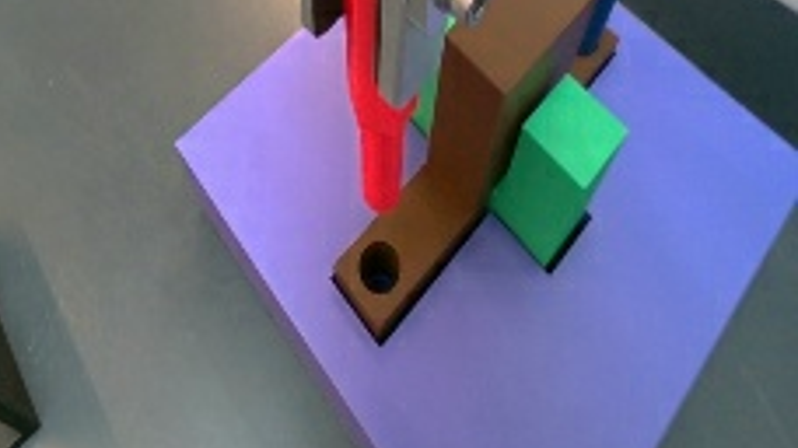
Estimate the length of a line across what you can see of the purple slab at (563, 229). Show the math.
True size ≈ 23.6 cm
Edges: (328, 383), (744, 112)
Size in pixels = √((744 - 328)² + (383 - 112)²) = 496 px
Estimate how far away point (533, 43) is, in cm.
20.2
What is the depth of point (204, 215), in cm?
32.7
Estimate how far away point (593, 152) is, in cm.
21.2
